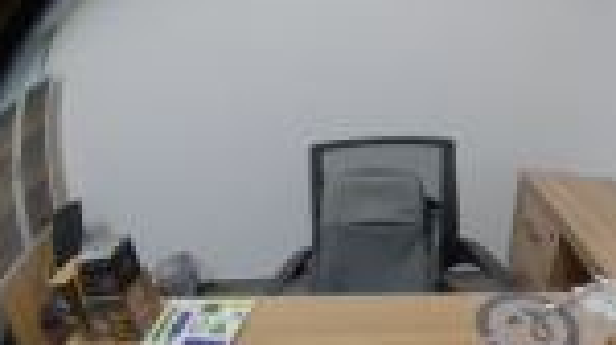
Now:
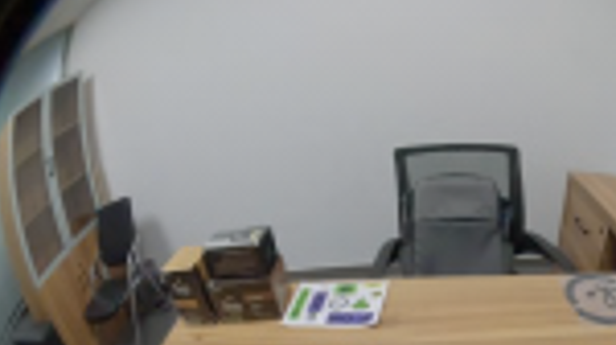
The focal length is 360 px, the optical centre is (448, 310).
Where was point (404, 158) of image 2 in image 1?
[321, 154]
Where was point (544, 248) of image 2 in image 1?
[480, 258]
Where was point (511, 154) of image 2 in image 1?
[445, 147]
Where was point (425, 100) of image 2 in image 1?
[366, 94]
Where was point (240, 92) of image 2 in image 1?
[183, 90]
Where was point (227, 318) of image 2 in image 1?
[101, 337]
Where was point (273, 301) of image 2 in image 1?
[132, 322]
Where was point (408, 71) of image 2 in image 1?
[349, 63]
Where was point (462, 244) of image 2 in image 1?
[377, 253]
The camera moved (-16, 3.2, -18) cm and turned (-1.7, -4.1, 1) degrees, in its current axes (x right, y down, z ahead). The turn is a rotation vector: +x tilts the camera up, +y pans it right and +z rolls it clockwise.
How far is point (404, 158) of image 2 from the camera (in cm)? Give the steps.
Match in image 1: (321, 154)
Lens distortion: too large to triangulate
Depth ≈ 111.7 cm
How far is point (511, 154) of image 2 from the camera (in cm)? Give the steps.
Match in image 1: (445, 147)
Lens distortion: too large to triangulate
Depth ≈ 114.5 cm
